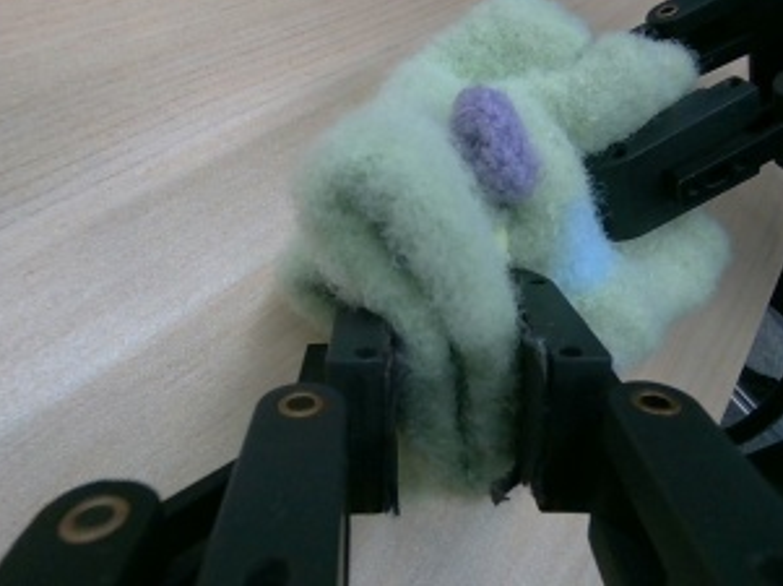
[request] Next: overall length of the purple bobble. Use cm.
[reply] 1.9
